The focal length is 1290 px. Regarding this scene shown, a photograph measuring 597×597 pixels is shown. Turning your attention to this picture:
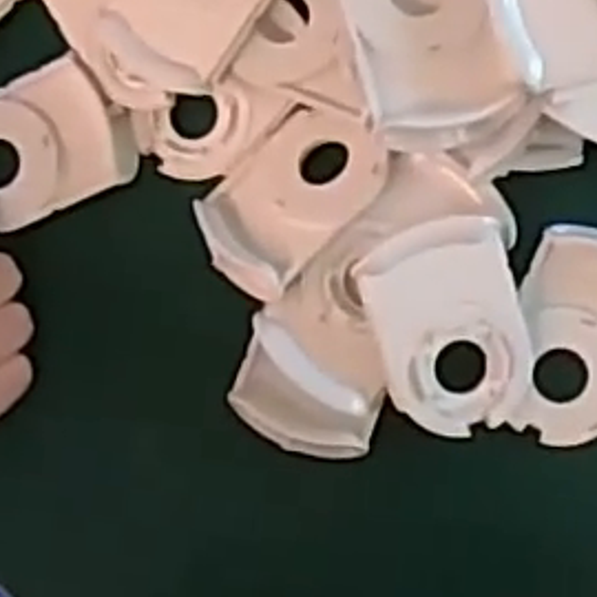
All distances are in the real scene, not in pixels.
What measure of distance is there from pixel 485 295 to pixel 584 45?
0.100 m

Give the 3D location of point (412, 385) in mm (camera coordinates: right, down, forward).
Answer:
(44, 34, 498)

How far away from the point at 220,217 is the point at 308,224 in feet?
0.122

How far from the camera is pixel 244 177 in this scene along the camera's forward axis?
53.0cm

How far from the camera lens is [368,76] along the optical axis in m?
0.476

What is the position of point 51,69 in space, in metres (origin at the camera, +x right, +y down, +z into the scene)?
(-0.102, -0.095, 0.534)

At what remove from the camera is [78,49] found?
52.9 cm

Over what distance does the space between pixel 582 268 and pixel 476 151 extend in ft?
0.214

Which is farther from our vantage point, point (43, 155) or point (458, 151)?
point (43, 155)

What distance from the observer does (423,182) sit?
0.504 metres

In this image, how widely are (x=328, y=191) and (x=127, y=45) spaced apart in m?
0.100

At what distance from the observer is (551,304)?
50.8 centimetres

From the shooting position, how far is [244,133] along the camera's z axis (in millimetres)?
533

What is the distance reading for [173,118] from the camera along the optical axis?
1.756 feet

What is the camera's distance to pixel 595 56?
0.466m

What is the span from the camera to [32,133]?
1.771 feet

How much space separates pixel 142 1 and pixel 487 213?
160mm

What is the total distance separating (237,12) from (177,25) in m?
0.025

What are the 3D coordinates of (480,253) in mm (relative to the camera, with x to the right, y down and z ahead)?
(70, -17, 497)
